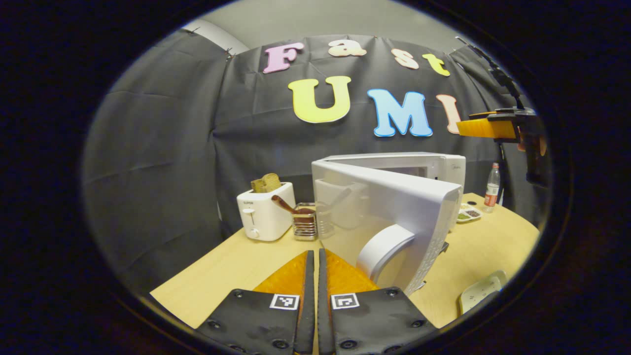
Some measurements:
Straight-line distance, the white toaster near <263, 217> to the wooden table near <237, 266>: 189 millimeters.
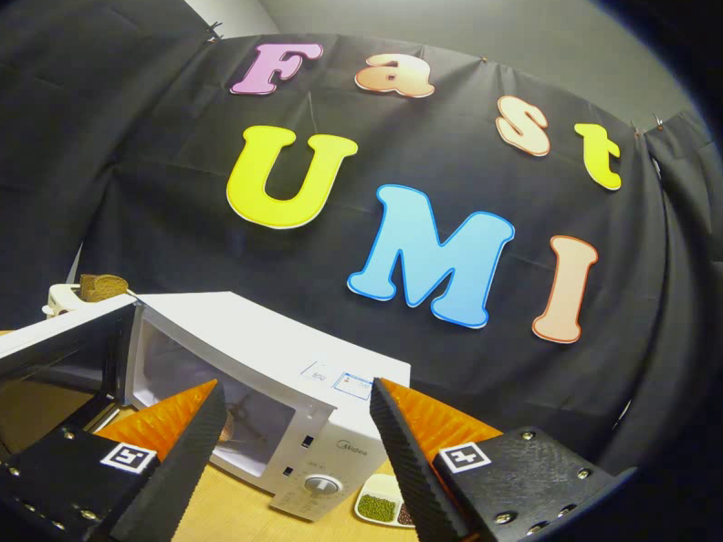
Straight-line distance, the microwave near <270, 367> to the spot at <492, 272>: 546 millimeters.
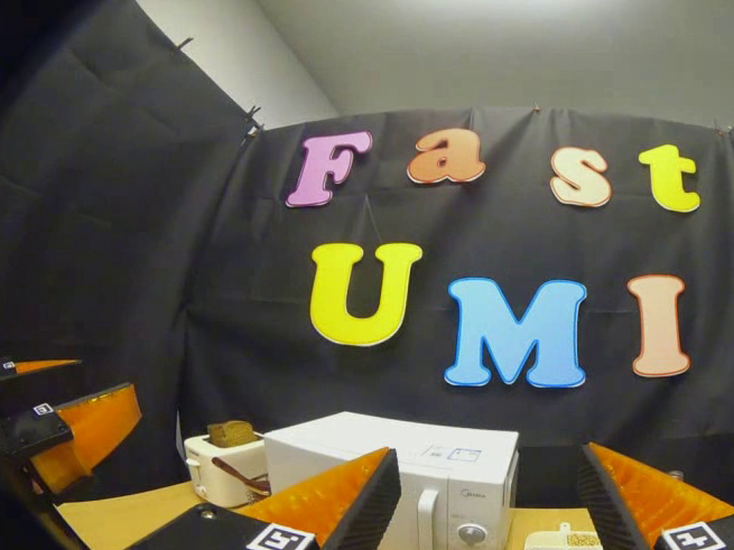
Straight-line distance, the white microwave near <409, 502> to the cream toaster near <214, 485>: 409 millimeters.
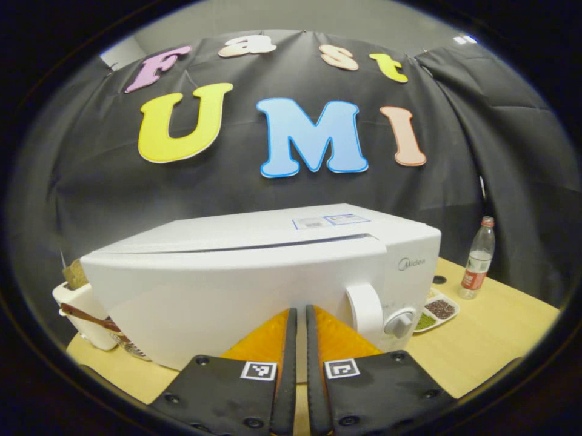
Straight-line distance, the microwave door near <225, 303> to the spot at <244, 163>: 502 millimeters.
